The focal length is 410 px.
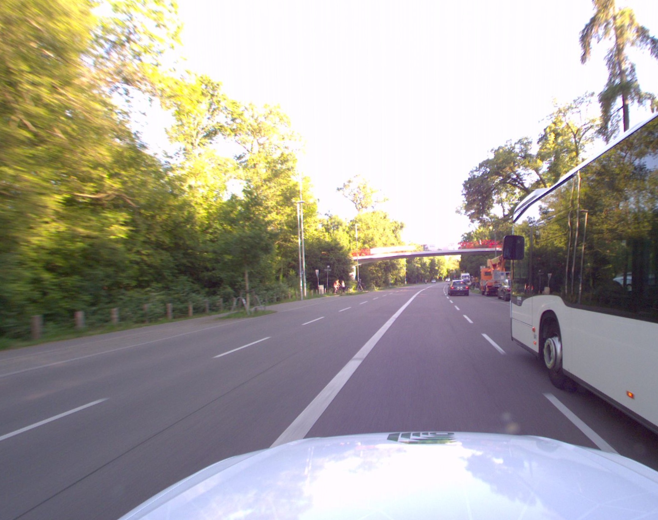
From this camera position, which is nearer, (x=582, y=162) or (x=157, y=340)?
(x=582, y=162)

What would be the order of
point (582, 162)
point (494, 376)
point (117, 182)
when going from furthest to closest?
point (117, 182)
point (494, 376)
point (582, 162)

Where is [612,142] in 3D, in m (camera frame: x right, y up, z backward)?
(2.75, 1.14, -3.54)

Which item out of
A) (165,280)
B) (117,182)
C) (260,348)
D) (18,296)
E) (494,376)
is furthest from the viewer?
(165,280)

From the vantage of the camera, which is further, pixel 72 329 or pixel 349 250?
pixel 349 250

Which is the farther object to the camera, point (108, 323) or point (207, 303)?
point (207, 303)

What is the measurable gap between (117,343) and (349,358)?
771 cm

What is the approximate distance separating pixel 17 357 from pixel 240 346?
5.08 meters

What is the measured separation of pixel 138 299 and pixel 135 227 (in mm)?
4377

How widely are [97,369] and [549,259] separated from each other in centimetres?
819

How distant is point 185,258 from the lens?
27056 millimetres

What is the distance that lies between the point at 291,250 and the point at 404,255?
19.8 meters

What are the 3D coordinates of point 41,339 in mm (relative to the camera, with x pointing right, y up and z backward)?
(-8460, -2465, -14681)

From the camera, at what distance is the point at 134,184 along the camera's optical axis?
821 inches

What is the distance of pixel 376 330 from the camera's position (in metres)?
11.9

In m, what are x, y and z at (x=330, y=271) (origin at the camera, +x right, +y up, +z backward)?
(0.90, -1.62, -58.44)

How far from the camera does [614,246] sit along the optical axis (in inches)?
174

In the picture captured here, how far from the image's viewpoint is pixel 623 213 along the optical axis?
5.70 metres

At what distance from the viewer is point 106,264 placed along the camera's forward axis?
721 inches

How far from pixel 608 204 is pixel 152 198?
18644 millimetres

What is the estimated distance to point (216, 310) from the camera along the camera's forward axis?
82.0 feet

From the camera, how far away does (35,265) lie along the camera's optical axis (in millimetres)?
16910

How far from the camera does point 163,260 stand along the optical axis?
24550 millimetres
